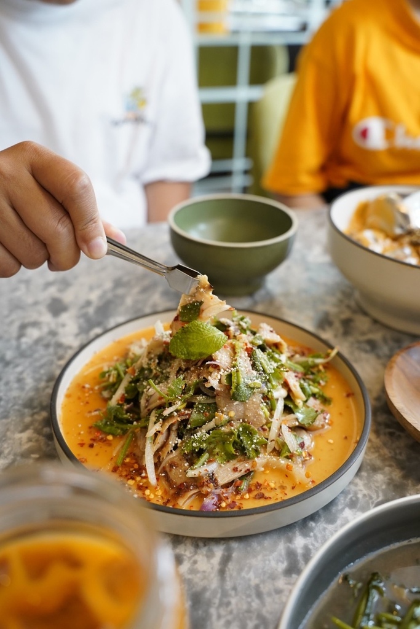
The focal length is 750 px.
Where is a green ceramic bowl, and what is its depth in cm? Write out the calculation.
Pixel: (232, 239)
Opposite edges: (171, 233), (291, 244)
Span in the image = sqrt((291 - 171)^2 + (244 - 233)^2) = 121 px
Real span ≈ 11.9 cm
Distance from the camera = focal length * real span / span in the image = 750 * 11.9 / 121 = 73.8 cm
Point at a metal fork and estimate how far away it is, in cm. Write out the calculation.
Pixel: (169, 273)
Opposite edges: (107, 244), (197, 285)
Span in the image = sqrt((197 - 107)^2 + (285 - 244)^2) = 99 px
Real span ≈ 7.3 cm
Distance from the camera = focal length * real span / span in the image = 750 * 7.3 / 99 = 55.3 cm
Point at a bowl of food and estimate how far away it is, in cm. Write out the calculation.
Pixel: (214, 417)
Opposite edges: (53, 392), (366, 440)
Span in the image = sqrt((366 - 53)^2 + (440 - 392)^2) = 317 px
Real span ≈ 21.9 cm
Distance from the camera = focal length * real span / span in the image = 750 * 21.9 / 317 = 51.8 cm
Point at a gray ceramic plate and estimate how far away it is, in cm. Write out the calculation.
Pixel: (234, 517)
Opposite edges: (55, 386), (350, 479)
Span in the image = sqrt((350 - 55)^2 + (479 - 386)^2) = 309 px
Real span ≈ 19.4 cm
Distance from the camera = focal length * real span / span in the image = 750 * 19.4 / 309 = 47.1 cm
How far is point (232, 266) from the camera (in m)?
0.677
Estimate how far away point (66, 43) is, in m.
0.920
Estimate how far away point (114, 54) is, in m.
0.969
